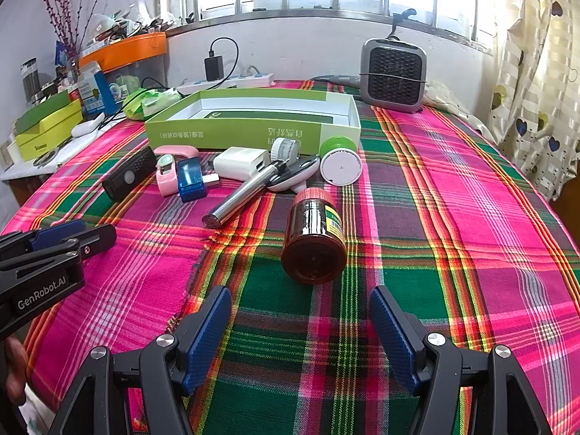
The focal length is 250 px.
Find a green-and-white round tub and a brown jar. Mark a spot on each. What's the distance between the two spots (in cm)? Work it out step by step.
Green-and-white round tub: at (339, 160), depth ≈ 18.3 cm
Brown jar: at (314, 241), depth ≈ 10.8 cm
Gap across the image ≈ 6.2 cm
Depth gap = 18.3 - 10.8 = 7.5 cm
Distance = √(gap across the image² + depth gap²) = √(6.2² + 7.5²) = 9.7 cm
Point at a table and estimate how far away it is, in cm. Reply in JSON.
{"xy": [482, 214], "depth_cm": 17.3}
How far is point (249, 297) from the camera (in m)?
0.12
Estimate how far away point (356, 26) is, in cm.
48.0
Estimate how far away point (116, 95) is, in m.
0.50
